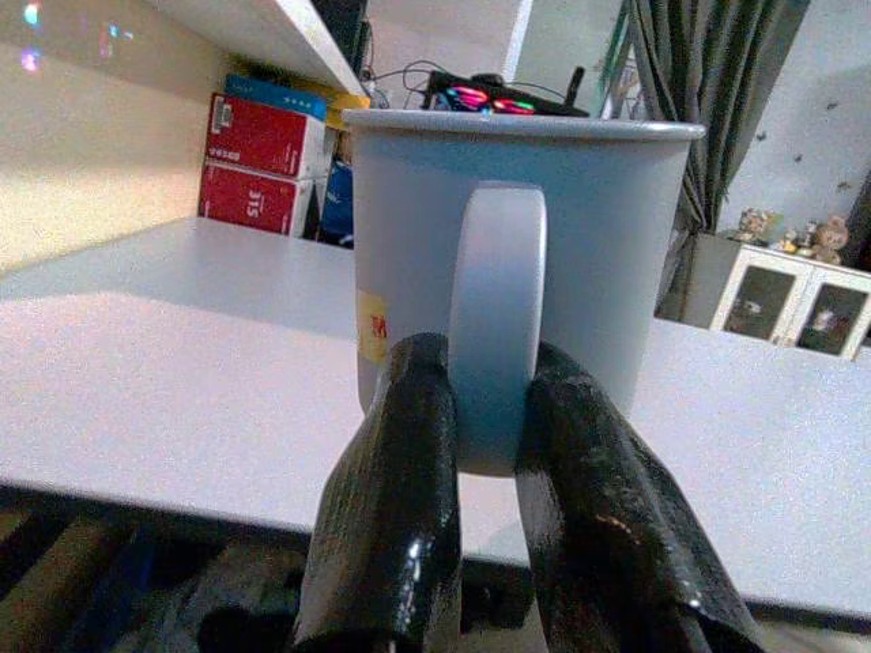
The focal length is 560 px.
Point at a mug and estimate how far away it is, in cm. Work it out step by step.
Pixel: (509, 231)
Endpoints: (507, 474), (523, 116)
Size in pixels = sqrt((523 - 507)^2 + (474 - 116)^2) = 358 px
Physical size: about 6.0 cm
Depth = focal length * physical size / size in pixels = 560 * 6.0 / 358 = 9.4 cm
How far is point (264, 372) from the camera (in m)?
0.40
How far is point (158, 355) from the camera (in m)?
0.38
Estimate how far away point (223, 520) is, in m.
0.24
